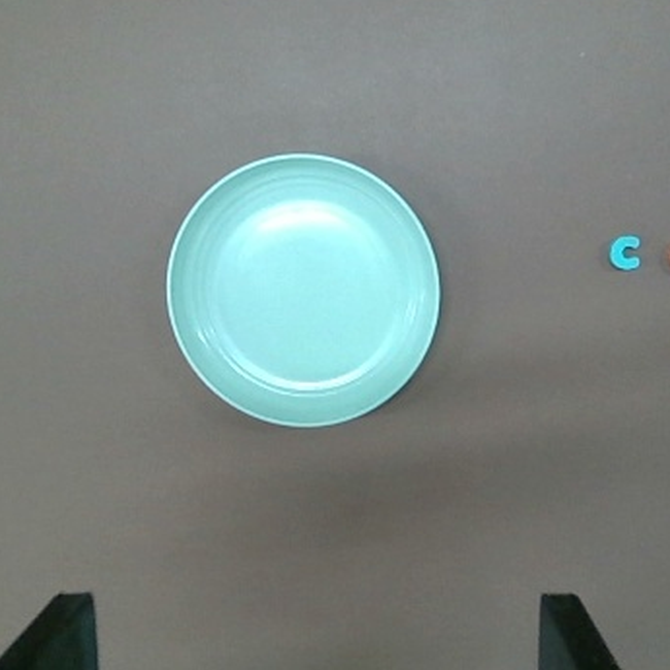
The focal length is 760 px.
- From the wrist camera view, is the green plate seen at (305, 290) on the gripper's left side?
A. Yes B. No
- A.
- Using the camera on the wrist, should the hand be nudged up or down to point right at the green plate seen at (305, 290)?
A. up B. down
- A.
- What's the z-distance of the green plate seen at (305, 290) from the camera?
A. 33.3 cm B. 19.9 cm C. 93.7 cm D. 55.9 cm
- D.
